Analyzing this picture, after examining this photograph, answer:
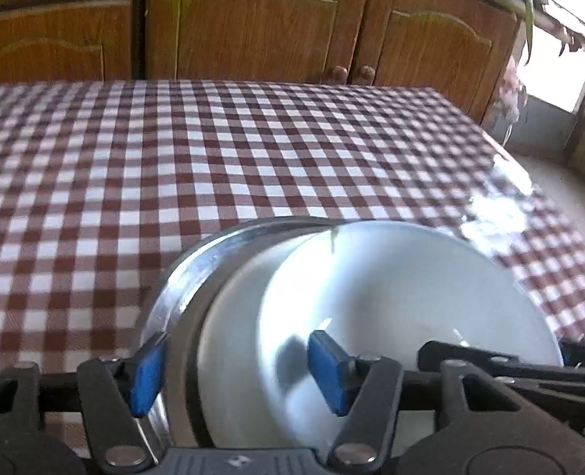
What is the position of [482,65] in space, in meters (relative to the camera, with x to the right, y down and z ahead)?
(0.434, -0.381, 0.739)

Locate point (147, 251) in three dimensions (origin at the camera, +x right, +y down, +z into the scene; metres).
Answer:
(-0.100, 0.010, 0.259)

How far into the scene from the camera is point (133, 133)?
1.189ft

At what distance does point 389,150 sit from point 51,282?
1.245ft

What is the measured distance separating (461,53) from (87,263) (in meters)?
0.80

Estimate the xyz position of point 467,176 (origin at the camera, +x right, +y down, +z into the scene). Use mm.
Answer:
(222, -77, 451)

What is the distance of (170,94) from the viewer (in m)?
0.44

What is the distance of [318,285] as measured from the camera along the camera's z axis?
0.16 metres

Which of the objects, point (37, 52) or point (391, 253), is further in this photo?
point (37, 52)

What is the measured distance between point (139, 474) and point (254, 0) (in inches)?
26.47

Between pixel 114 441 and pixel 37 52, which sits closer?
pixel 114 441

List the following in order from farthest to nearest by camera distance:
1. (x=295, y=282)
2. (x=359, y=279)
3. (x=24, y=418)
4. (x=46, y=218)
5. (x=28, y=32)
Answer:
(x=28, y=32) → (x=46, y=218) → (x=359, y=279) → (x=295, y=282) → (x=24, y=418)

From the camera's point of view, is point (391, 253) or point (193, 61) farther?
point (193, 61)

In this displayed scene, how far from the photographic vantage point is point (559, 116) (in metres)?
1.72

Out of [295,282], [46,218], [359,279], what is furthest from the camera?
[46,218]

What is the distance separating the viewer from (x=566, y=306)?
31.2cm

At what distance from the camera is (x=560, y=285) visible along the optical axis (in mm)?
334

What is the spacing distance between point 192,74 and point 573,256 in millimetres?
645

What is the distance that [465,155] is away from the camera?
1.604 feet

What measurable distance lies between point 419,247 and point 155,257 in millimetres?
174

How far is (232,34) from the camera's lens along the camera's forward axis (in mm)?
596

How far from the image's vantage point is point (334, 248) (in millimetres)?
160

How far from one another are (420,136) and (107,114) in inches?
15.50
